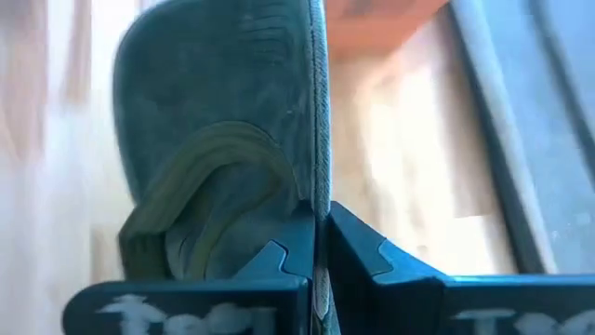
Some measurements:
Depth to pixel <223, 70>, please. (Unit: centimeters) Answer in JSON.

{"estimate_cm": 14.4}

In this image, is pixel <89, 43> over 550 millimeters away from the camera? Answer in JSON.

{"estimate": false}

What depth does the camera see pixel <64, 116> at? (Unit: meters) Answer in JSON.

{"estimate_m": 0.302}

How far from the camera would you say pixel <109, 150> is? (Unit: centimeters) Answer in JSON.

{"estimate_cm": 29.8}

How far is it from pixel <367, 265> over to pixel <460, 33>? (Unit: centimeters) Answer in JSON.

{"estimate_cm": 39.1}

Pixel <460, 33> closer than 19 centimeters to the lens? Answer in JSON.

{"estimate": false}

